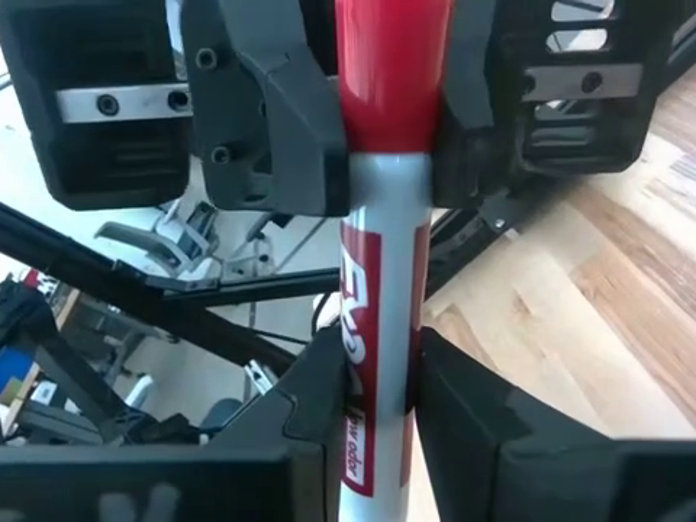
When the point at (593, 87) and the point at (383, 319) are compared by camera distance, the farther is the point at (593, 87).
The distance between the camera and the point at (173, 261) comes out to 327.8 centimetres.
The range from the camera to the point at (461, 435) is 7.1 centimetres.
